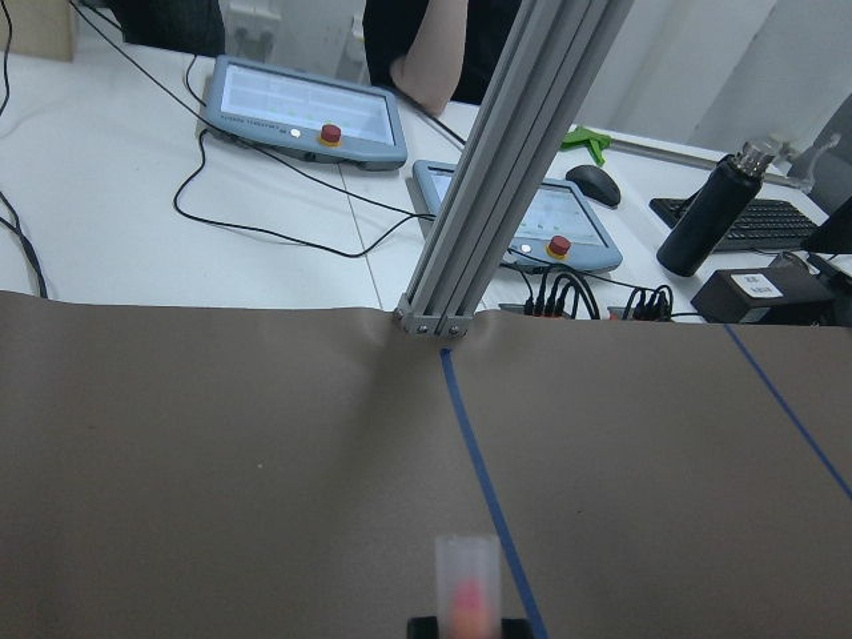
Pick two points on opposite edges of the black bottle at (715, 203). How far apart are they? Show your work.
True span ≈ 6.8 cm
Edge pixels: (699, 191), (735, 218)
Span in pixels = √((735 − 699)² + (218 − 191)²) = 45 px
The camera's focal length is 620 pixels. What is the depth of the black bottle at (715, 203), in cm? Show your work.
Depth = focal length × true span ÷ span in pixels = 620 × 6.8 ÷ 45 = 93.7 cm
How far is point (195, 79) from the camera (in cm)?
98.1
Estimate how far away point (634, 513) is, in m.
0.51
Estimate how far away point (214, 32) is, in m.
1.10
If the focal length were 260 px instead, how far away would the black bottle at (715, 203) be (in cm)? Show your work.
Depth = focal length × true span ÷ span in pixels = 260 × 6.8 ÷ 45 = 39.3 cm
